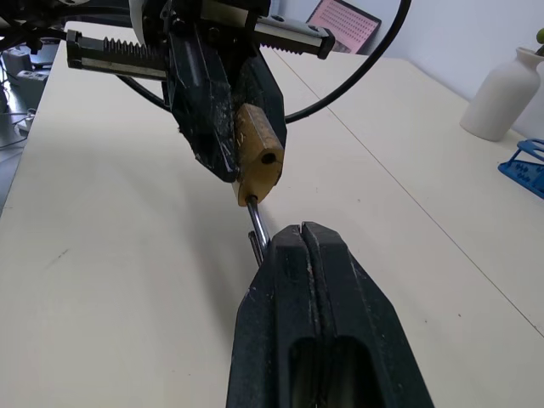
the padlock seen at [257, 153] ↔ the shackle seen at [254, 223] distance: 2.7 centimeters
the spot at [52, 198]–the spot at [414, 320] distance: 30.1 centimeters
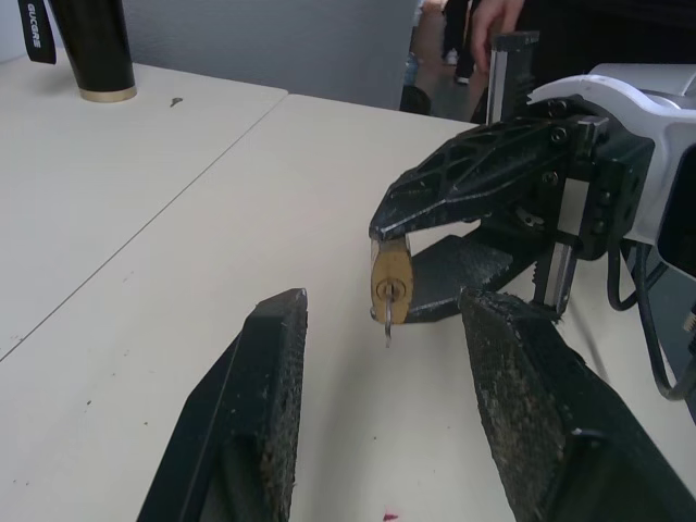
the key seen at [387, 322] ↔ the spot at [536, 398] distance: 5.6 centimeters
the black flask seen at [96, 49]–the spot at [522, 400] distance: 62.6 centimeters
